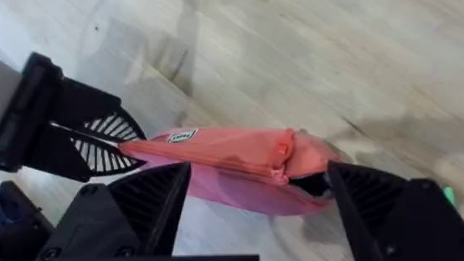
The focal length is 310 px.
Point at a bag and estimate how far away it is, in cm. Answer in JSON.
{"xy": [265, 170], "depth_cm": 24.2}
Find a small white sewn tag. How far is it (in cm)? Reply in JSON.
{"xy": [183, 136], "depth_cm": 33.2}
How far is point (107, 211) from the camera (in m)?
0.13
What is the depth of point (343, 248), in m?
0.32
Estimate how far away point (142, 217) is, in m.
0.13
